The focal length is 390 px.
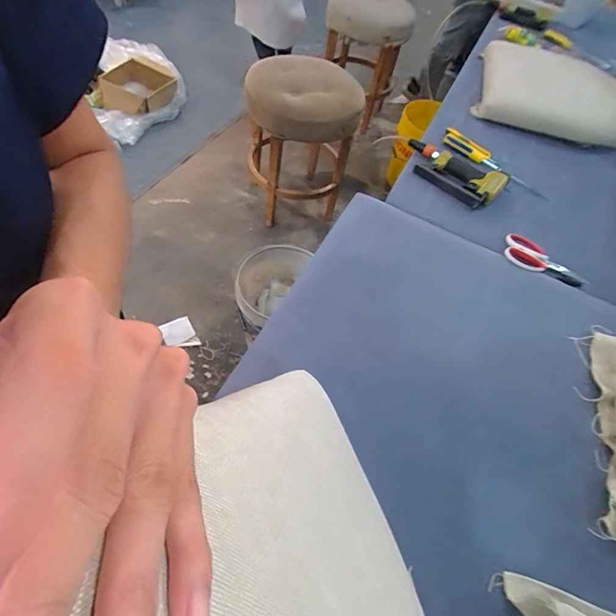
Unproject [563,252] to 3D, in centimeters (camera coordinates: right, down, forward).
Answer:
(53.6, -11.6, 81.4)

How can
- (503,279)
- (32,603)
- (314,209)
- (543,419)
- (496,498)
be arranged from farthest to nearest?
(314,209)
(503,279)
(543,419)
(496,498)
(32,603)

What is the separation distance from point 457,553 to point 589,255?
655mm

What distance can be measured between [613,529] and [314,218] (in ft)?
5.317

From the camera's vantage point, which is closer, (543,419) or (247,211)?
(543,419)

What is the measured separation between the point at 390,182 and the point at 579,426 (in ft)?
5.545

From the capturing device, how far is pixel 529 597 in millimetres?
479

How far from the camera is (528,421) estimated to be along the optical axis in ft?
2.017

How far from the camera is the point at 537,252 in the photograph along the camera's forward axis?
81.7 cm

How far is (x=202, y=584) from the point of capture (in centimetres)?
11.5

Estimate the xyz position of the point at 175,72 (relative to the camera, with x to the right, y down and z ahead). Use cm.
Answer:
(-77.1, -136.6, 225.3)

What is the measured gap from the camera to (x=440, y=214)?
2.868 feet

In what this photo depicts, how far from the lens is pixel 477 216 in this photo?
0.878 meters

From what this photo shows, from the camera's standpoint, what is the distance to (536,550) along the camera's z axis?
0.521m

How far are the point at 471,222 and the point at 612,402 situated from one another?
1.420ft

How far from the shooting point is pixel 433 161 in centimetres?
94.8

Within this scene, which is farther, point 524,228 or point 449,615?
point 524,228

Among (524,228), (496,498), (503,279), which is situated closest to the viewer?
(496,498)

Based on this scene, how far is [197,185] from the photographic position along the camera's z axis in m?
2.149

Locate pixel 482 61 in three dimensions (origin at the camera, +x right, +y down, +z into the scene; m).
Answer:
(0.582, -0.822, 1.292)

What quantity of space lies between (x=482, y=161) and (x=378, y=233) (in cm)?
39.6

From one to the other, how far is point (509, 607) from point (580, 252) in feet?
2.209

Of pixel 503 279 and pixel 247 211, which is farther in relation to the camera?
pixel 247 211
